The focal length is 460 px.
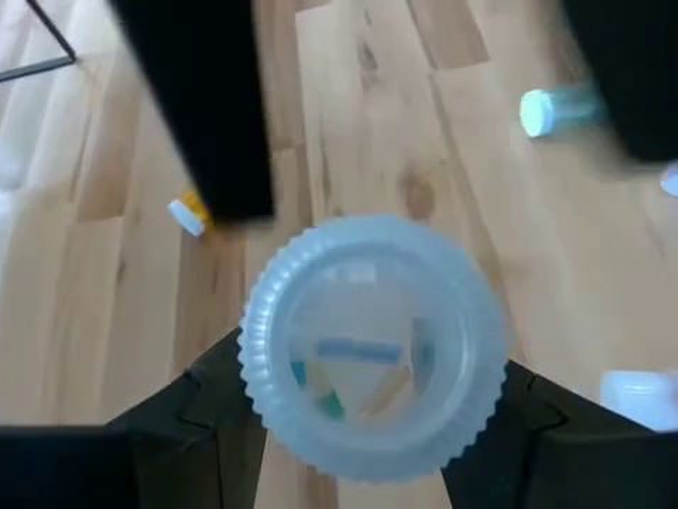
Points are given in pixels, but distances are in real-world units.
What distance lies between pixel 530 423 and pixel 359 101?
0.970 feet

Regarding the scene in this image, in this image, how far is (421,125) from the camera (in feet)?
1.01

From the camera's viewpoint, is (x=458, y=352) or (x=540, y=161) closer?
(x=458, y=352)

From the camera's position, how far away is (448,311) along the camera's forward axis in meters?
0.07

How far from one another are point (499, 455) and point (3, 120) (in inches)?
18.65

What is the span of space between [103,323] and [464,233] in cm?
22.5

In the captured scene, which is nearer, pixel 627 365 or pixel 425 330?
pixel 425 330

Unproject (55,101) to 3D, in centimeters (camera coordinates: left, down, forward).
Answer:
(24.9, -13.5, 38.5)

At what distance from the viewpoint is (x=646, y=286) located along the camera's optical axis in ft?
0.78

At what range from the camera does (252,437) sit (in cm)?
7.4

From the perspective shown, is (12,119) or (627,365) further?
(12,119)

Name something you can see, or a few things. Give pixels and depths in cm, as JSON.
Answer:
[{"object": "white ribbed cap", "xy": [370, 352], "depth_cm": 7.1}]

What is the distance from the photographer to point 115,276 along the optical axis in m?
0.29

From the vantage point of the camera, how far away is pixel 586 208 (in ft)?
0.86

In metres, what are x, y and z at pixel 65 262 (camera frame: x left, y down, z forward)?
(0.188, 0.005, 0.302)

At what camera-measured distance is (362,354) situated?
0.232 feet

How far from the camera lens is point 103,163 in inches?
13.39
